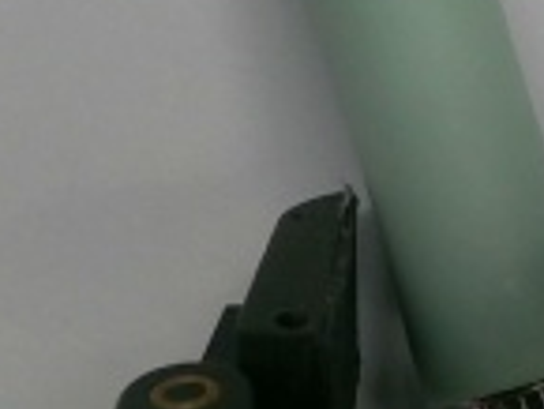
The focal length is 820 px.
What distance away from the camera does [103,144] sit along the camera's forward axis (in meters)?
0.12

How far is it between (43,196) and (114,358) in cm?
2.4

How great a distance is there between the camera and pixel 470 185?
0.09 m

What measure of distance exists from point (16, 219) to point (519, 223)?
68 millimetres

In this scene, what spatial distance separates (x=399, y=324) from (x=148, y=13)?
0.185ft

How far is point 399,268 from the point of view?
87 mm

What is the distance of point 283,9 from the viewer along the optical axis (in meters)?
0.12

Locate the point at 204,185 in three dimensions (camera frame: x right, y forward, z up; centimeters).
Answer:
(-0.9, 11.5, 0.3)

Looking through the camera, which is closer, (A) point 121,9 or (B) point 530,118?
(B) point 530,118

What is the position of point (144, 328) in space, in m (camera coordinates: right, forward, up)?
(-0.017, 0.113, -0.017)

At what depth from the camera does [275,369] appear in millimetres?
69

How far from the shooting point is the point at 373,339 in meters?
0.11

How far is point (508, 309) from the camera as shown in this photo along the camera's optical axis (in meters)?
0.08

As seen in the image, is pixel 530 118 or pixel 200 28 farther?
pixel 200 28

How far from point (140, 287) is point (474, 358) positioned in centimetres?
5.1

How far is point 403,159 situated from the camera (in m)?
0.09

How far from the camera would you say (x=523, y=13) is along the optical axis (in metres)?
0.11

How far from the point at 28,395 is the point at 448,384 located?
60mm

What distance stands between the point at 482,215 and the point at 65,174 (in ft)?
0.19

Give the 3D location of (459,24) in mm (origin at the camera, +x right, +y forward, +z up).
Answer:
(22, 92, 21)
